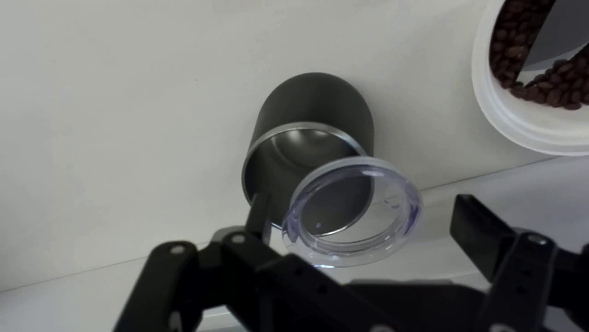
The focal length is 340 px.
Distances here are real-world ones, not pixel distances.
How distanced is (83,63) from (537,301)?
0.35 metres

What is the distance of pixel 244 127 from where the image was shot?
312 millimetres

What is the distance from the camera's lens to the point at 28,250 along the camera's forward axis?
45.0 cm

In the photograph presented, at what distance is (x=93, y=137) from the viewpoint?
13.30 inches

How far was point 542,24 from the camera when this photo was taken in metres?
0.22

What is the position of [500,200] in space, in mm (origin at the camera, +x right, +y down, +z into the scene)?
(185, 30, 306)

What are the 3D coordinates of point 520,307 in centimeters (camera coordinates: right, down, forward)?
(5.1, 3.2, 7.6)

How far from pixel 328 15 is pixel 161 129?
0.19 m

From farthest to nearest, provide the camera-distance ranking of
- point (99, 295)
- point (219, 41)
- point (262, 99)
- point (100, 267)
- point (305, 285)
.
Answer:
point (100, 267), point (99, 295), point (262, 99), point (219, 41), point (305, 285)

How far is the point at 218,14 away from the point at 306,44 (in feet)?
0.23

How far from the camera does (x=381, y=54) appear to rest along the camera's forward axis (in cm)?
26.3

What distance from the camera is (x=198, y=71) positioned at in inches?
11.32

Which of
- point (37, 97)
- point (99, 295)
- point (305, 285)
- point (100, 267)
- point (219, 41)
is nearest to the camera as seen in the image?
point (305, 285)

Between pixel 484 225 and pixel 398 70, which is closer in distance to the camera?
pixel 484 225

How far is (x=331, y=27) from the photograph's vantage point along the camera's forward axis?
25.7 cm

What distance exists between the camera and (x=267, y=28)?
0.26m

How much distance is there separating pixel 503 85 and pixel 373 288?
224 mm

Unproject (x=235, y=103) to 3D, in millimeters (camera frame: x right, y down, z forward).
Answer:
(-54, -56, 300)

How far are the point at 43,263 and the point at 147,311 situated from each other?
1.642ft

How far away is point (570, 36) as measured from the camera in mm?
227

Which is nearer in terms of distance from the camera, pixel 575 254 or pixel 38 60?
pixel 575 254

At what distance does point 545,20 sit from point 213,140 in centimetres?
27.2
